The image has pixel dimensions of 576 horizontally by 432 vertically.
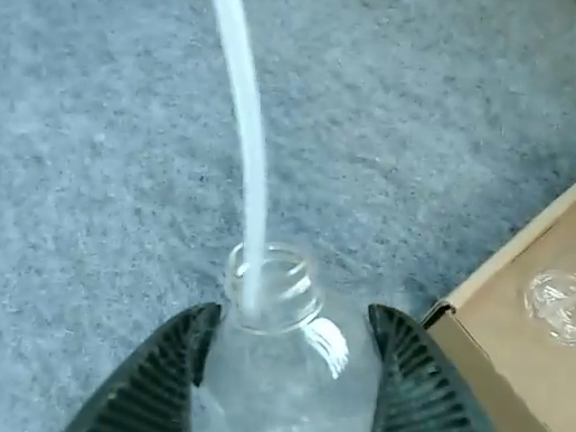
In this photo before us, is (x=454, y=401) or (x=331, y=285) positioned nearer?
(x=454, y=401)

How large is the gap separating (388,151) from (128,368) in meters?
0.192

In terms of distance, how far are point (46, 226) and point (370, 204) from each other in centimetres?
14.5

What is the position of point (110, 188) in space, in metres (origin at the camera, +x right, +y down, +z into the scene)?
(-0.080, -0.012, 0.232)

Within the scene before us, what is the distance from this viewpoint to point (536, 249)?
0.766ft

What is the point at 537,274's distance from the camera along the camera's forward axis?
227 mm

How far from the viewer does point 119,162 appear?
239 mm

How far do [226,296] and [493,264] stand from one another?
0.107m

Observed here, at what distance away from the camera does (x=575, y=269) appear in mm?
231

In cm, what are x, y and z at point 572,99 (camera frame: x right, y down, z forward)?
(16.3, -6.7, 28.4)

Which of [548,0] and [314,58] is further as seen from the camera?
[548,0]

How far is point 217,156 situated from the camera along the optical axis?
0.245m

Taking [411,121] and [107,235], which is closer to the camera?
[107,235]

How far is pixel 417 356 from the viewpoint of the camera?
0.332ft

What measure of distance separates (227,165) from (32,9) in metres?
0.145

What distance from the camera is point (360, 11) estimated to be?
0.302 m

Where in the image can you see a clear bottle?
[274,353]

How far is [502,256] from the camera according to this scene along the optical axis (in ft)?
0.611
